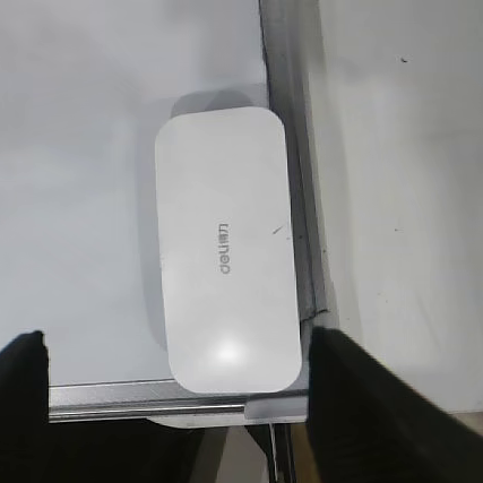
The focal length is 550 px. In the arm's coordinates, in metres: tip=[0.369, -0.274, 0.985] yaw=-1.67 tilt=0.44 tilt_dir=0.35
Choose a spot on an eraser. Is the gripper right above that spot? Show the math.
Eraser: pixel (223, 266)
Going straight down, the gripper lands at: (228, 294)
Offset right in the image ≈ -0.003 m
Offset up in the image ≈ 0.014 m
Image right, in the arm's axes = (cos(yaw), sin(yaw)) = (cos(-1.67), sin(-1.67)) = (-0.099, -0.995)
Image up, in the arm's axes = (-sin(yaw), cos(yaw)) = (0.995, -0.099)
Move = offset right × image right + offset up × image up = -0.003 × (-0.099, -0.995) + 0.014 × (0.995, -0.099) = (0.014, 0.002) m
Goal = tip + move = (0.369, -0.274) + (0.014, 0.002) = (0.383, -0.272) m
Distance to move = √(0.014² + 0.002²) = 0.014 m
Lined up (within 0.02 m)? 0.014 < 0.02, so yes
